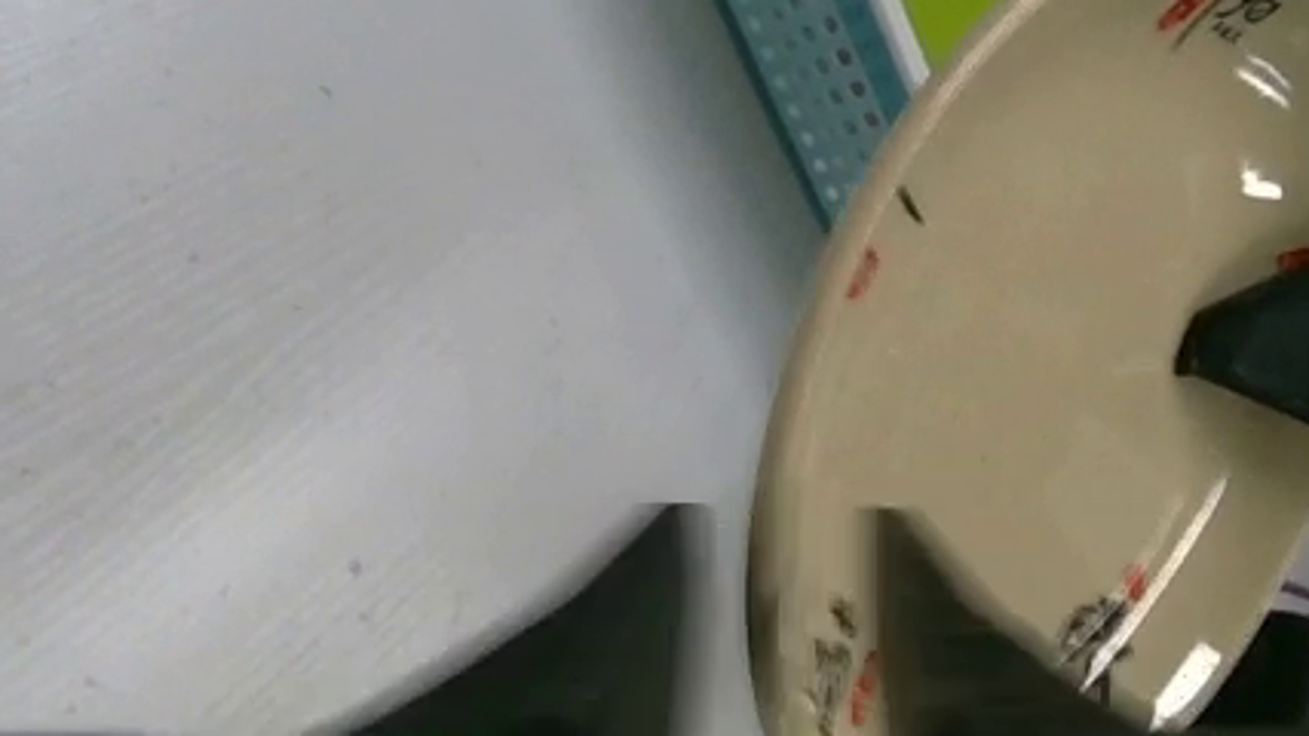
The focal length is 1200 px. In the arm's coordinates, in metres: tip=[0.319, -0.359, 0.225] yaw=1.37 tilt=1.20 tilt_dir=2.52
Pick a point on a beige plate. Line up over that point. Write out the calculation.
Beige plate: pixel (1160, 127)
Spot straight below the gripper: (777, 528)
Gap right in the picture ≈ 0.064 m
Gap up in the picture ≈ 0.063 m
Picture right, in the arm's axes = (cos(yaw), sin(yaw)) = (cos(1.37), sin(1.37)) = (0.199, 0.980)
Picture up, in the arm's axes = (-sin(yaw), cos(yaw)) = (-0.980, 0.199)
Move = gap right · picture right + gap up · picture up = 0.064 · (0.199, 0.980) + 0.063 · (-0.980, 0.199) = (-0.049, 0.075) m
Target = tip + move = (0.319, -0.359) + (-0.049, 0.075) = (0.270, -0.284) m
Length of the move = √((-0.049)² + 0.075²) = 0.090 m
Lined up before the move (within 0.02 m)? 0.090 ≥ 0.02, so no
